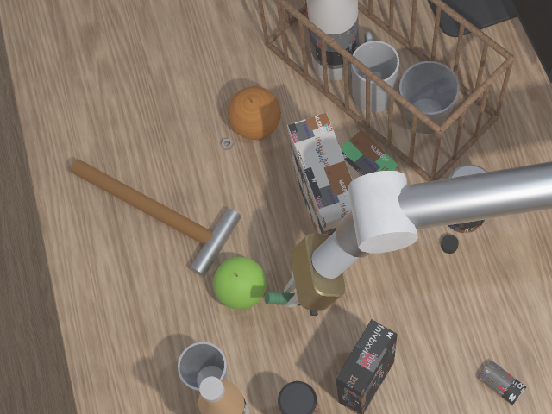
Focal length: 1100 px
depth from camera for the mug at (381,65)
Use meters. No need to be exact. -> The distance between the lens and the mug at (381,65) is 1.8 metres.
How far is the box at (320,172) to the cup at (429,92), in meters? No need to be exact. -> The 3D distance between the box at (320,172) and the cup at (429,92) comes to 0.3 metres.
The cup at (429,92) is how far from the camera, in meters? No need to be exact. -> The camera's distance to the cup at (429,92) comes out to 1.7 metres.
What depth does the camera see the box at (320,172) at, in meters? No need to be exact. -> The camera sees the box at (320,172) at a depth of 1.5 metres.
